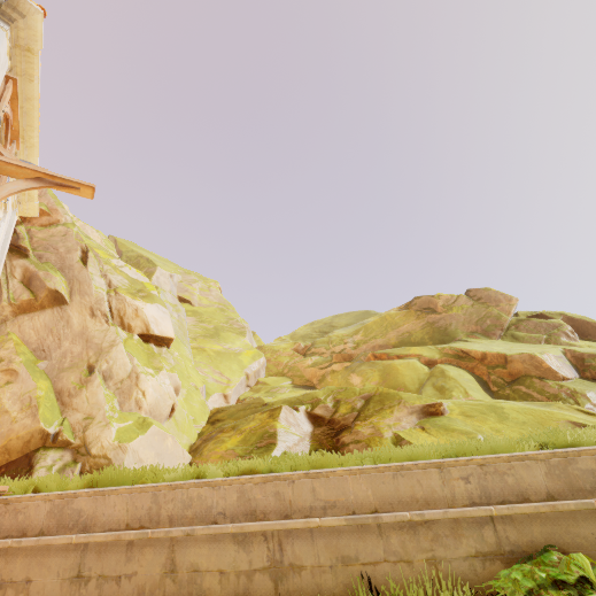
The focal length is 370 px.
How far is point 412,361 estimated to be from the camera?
13.2 m

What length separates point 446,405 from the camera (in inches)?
357

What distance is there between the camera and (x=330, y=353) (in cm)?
1722

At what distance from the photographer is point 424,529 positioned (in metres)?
4.35

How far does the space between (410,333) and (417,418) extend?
8.54m

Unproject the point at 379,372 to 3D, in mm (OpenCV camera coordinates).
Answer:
(2869, 2693, 13238)

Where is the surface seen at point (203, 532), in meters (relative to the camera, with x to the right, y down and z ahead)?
(-1.19, 2.96, 4.48)

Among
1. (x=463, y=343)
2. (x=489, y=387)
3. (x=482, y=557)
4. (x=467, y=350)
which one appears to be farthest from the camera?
(x=463, y=343)

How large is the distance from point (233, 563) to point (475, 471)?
317 cm

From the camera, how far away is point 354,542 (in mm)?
4359

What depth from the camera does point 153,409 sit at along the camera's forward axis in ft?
29.7

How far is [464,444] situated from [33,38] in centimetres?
1068

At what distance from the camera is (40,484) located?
18.7ft

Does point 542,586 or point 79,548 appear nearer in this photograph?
point 542,586

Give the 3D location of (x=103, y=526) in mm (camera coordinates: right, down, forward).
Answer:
(-2621, 3088, 4709)

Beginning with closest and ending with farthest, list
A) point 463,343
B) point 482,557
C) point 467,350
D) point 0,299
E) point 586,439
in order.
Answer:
point 482,557
point 586,439
point 0,299
point 467,350
point 463,343

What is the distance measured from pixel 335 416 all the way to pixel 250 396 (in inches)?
228

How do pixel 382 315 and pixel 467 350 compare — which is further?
pixel 382 315

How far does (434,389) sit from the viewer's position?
1151 centimetres

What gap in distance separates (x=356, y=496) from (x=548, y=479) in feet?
7.35

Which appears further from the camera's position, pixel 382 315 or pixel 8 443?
pixel 382 315

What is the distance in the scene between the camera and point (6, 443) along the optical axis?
23.8ft

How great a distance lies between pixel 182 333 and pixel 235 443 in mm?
7010
